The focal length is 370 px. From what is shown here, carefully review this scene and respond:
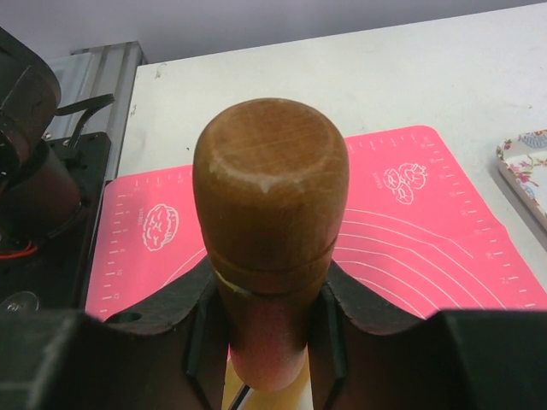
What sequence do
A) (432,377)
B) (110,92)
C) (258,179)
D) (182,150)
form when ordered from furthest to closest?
(110,92) > (182,150) > (258,179) > (432,377)

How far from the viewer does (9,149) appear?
209 mm

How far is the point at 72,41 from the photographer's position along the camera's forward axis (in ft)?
1.609

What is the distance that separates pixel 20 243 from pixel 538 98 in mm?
477

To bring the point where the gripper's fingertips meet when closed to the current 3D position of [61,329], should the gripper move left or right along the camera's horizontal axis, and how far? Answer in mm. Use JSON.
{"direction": "left", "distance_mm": 19}

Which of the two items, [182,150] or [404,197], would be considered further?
[182,150]

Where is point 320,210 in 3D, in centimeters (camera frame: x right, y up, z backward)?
(0.8, -0.1, -6.8)

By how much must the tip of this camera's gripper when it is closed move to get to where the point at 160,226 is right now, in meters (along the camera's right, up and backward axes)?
(-0.089, 0.000, -0.149)

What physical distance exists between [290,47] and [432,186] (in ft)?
0.883

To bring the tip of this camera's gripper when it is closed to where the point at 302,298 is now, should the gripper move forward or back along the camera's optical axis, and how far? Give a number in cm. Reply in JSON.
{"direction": "back", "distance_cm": 5.8}

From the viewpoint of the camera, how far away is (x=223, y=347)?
0.118 m

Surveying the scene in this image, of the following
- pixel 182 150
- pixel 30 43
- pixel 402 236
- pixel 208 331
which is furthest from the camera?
pixel 30 43

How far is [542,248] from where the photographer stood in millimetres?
254

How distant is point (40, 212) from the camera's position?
26.7 centimetres

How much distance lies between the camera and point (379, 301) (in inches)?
3.44

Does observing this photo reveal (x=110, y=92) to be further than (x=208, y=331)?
Yes

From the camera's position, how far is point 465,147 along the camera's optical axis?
0.324 metres

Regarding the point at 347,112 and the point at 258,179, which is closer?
the point at 258,179

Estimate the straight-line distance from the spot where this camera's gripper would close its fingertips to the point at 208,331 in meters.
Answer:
0.061

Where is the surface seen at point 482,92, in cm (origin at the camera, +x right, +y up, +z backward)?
(21.2, 11.4, -37.1)

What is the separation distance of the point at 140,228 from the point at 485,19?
0.484m

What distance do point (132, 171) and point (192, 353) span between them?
0.296 m

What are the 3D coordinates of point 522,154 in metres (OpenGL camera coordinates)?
(0.210, 0.043, -0.307)

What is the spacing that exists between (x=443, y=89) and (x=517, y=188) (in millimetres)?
149

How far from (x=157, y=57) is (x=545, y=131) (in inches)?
18.28

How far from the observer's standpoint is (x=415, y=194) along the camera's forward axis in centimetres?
29.5

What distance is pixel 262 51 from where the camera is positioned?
1.517 feet
